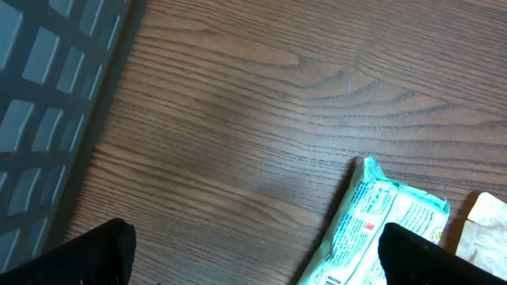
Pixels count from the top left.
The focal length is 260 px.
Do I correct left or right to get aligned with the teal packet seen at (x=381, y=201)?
To reach the teal packet seen at (x=381, y=201), the hand has to go right.
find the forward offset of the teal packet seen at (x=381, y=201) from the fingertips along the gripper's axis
Measured along the approach axis, the fingertips are short of the teal packet seen at (x=381, y=201) by 3.0 in.
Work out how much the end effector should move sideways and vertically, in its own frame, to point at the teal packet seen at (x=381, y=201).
Aligning the claw with the teal packet seen at (x=381, y=201) in gripper coordinates takes 3.6 in right and 1.8 in down.
